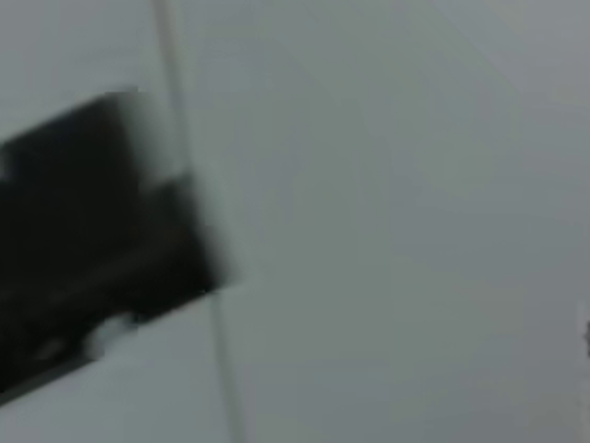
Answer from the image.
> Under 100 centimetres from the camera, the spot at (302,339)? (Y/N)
Y
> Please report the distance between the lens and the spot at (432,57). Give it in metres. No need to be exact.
0.54
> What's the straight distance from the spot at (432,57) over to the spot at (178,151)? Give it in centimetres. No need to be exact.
14
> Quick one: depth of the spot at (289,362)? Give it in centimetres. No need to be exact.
57
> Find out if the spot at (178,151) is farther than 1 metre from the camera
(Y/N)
N
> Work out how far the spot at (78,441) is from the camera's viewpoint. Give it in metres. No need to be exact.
0.64
